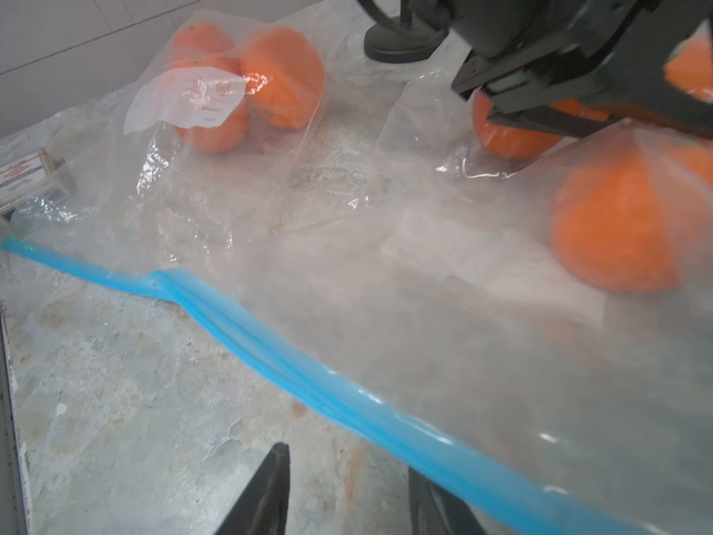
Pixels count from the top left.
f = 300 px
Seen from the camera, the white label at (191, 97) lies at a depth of 26.2 centimetres.
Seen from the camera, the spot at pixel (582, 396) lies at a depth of 15.3 centimetres.
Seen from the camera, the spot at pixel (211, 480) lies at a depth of 14.7 centimetres.
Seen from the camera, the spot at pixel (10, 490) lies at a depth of 15.3 centimetres.
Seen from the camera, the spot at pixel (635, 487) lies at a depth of 13.0 centimetres.
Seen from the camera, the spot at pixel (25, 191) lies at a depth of 29.0 centimetres.
